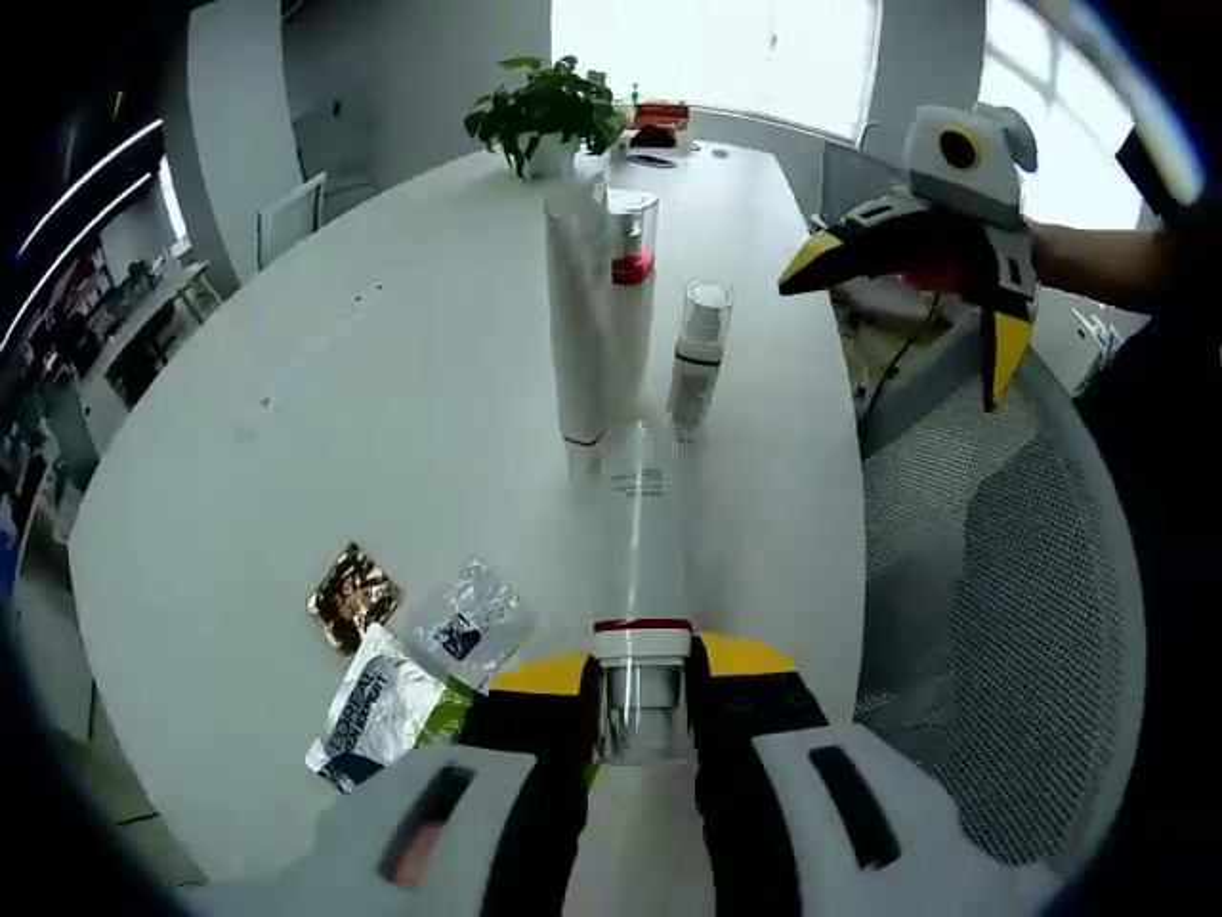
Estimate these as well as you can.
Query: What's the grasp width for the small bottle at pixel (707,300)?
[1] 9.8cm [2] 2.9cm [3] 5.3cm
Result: [2]
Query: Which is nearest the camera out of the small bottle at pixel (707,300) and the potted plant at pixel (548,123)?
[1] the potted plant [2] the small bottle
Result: [2]
